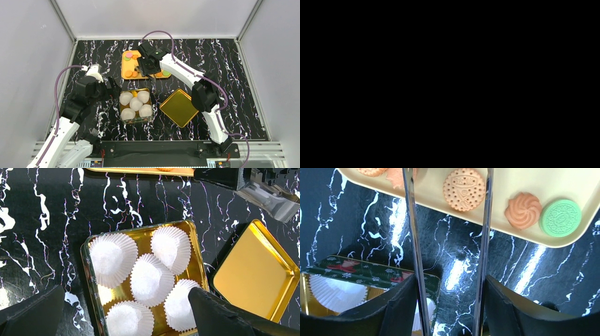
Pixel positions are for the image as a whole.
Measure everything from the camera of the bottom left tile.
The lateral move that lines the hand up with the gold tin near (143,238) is 2.1 centimeters right.
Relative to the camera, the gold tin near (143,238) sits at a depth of 33.0 centimeters.
